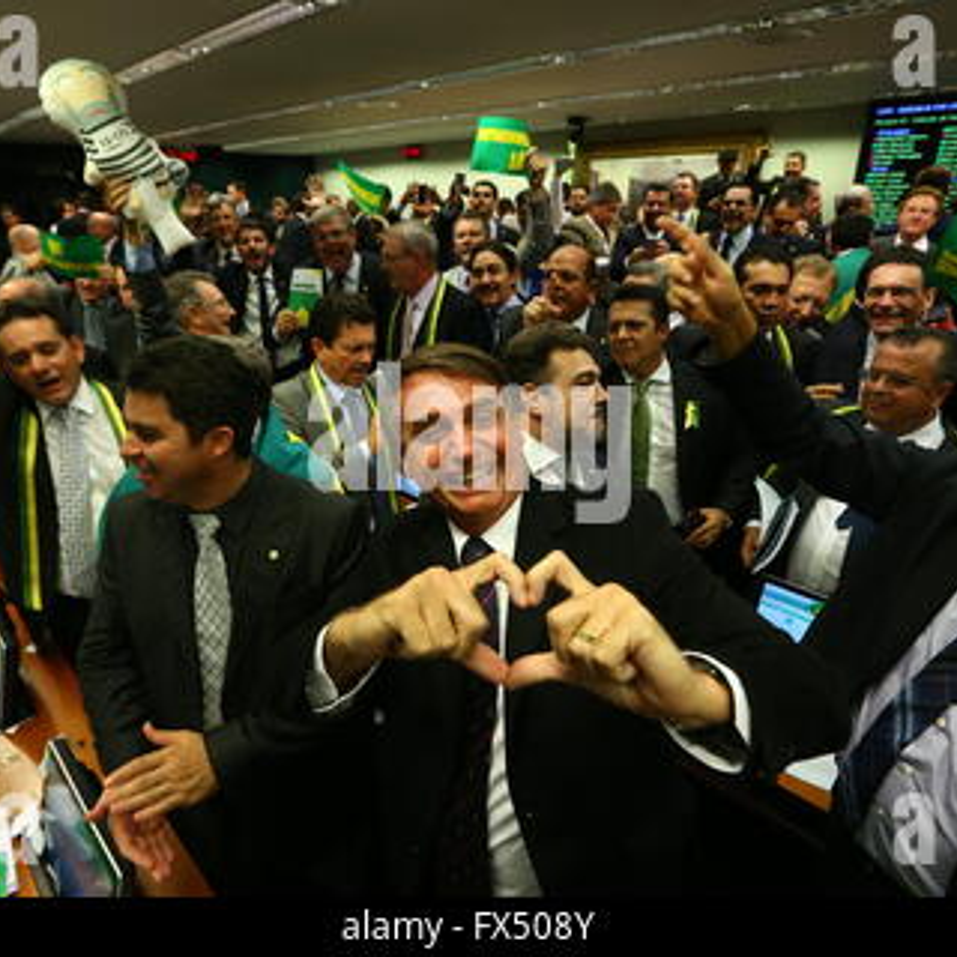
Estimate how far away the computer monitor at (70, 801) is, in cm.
125.6
